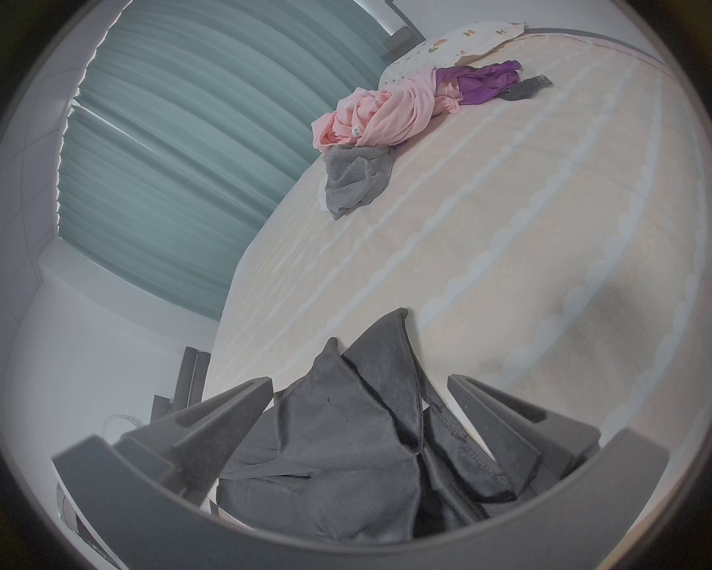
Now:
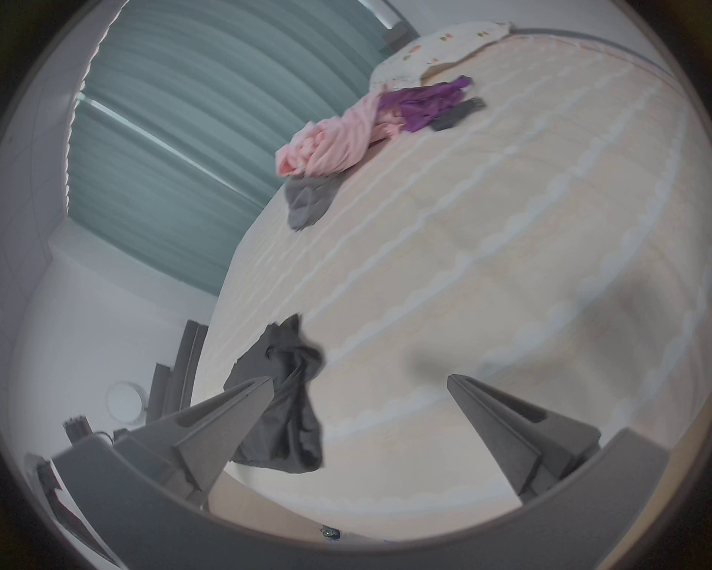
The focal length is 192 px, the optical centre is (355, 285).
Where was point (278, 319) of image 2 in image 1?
[347, 330]
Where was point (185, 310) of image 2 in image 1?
[183, 336]
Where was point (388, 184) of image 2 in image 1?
[486, 143]
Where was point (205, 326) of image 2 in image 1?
[205, 352]
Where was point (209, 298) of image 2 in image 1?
[210, 323]
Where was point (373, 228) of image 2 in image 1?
[499, 182]
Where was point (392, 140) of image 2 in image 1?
[452, 114]
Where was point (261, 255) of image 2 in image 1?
[282, 259]
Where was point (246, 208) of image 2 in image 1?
[247, 221]
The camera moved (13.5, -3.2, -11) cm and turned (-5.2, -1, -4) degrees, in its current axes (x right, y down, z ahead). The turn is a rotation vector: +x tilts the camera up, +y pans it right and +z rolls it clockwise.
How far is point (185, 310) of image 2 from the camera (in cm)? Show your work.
In image 1: (183, 336)
Lens distortion: too large to triangulate
Depth by eye ≈ 193.3 cm
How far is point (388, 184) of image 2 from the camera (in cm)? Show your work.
In image 1: (486, 143)
Lens distortion: too large to triangulate
Depth by eye ≈ 27.4 cm
